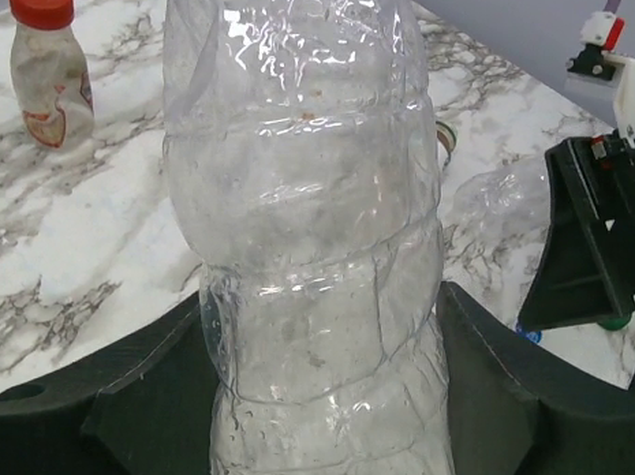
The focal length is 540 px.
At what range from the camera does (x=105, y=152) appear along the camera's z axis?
1.643 ft

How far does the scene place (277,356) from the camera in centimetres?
11.6

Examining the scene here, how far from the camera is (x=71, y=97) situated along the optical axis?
47.0 centimetres

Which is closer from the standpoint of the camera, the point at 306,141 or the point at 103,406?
the point at 103,406

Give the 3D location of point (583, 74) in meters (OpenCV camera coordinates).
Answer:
(0.164, -0.101, 0.315)

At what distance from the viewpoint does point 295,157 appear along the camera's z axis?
10.6 cm

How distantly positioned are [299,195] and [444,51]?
647 mm

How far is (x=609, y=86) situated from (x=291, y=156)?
277 mm

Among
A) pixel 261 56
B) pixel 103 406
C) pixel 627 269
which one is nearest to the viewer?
pixel 103 406

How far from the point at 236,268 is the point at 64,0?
1.205ft

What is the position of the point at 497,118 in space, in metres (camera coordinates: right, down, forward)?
(0.217, -0.144, 0.627)

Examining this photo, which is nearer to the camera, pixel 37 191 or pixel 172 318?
pixel 172 318

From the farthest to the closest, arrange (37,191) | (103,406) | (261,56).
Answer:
(37,191)
(261,56)
(103,406)

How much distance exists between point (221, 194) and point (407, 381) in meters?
0.059

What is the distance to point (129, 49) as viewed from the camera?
0.584m

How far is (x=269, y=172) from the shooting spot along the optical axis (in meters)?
0.107

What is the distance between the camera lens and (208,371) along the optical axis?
119 millimetres

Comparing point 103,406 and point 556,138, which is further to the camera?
point 556,138

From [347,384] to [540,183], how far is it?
0.523 metres

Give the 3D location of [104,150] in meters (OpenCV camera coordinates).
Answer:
(-0.194, -0.079, 0.502)

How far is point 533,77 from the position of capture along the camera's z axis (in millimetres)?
687

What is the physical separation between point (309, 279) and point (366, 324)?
0.054 ft

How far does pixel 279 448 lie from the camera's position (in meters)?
0.118
